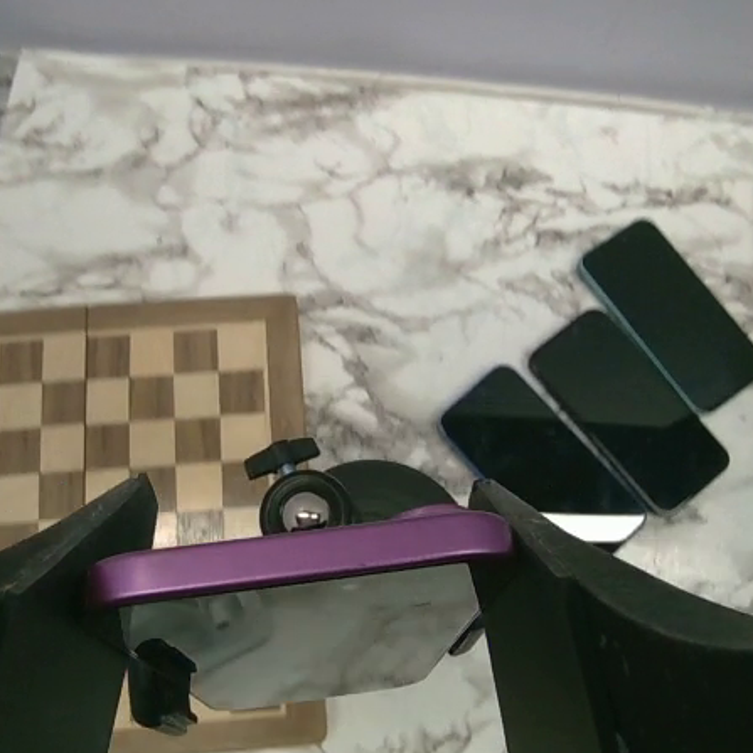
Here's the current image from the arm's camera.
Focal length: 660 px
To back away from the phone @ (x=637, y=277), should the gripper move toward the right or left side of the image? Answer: left
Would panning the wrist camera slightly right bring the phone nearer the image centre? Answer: yes
